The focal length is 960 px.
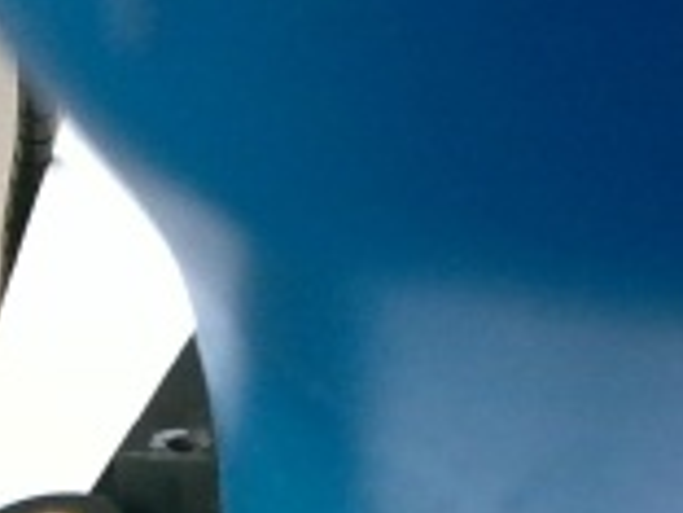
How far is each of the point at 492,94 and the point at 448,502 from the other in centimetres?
2.7

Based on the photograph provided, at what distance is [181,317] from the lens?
0.270 metres

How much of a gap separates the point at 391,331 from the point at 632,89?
18 millimetres

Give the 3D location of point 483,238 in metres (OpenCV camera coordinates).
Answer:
(0.007, -0.001, 0.045)

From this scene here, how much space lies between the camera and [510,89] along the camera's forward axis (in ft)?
0.133

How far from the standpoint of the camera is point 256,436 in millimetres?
63

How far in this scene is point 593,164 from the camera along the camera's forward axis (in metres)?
0.042

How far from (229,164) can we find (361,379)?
0.014m

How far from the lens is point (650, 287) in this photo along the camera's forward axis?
45 millimetres

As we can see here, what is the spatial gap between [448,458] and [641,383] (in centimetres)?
1.2

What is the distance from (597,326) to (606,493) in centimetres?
1.2

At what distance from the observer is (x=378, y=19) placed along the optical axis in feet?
0.132

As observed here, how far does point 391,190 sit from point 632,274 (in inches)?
0.48

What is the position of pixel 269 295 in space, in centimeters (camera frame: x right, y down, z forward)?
(-0.4, 0.2, 5.3)

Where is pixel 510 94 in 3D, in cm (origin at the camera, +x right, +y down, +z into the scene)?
(0.7, -0.7, 4.1)

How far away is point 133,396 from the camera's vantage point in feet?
0.819

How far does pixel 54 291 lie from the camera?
0.282m

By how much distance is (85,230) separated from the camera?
0.301 metres
